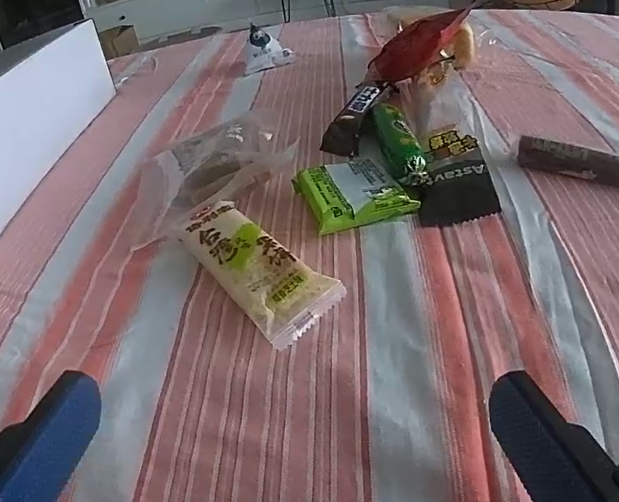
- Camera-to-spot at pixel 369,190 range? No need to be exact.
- Roughly 241 mm from the viewpoint.
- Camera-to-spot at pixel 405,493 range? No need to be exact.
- Roughly 133 mm from the viewpoint.
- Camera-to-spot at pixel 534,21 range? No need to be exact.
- Roughly 532 mm from the viewpoint.
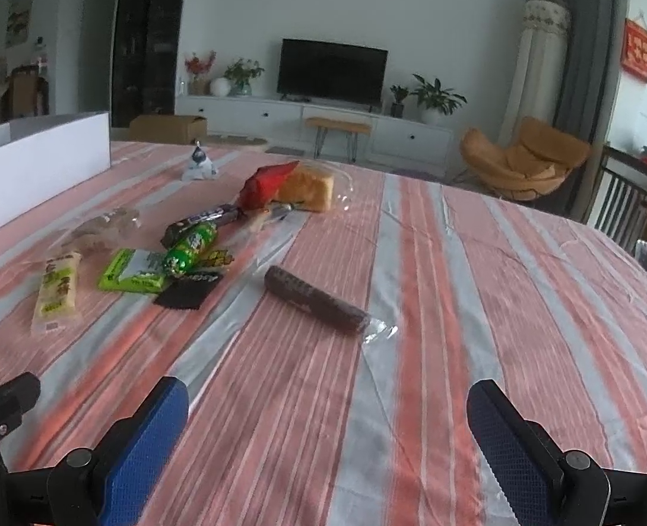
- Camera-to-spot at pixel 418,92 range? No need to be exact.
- Roughly 2675 mm from the viewpoint.
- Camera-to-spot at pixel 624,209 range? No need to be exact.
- Roughly 1681 mm from the viewpoint.
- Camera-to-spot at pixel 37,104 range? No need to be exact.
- Roughly 2901 mm from the viewpoint.
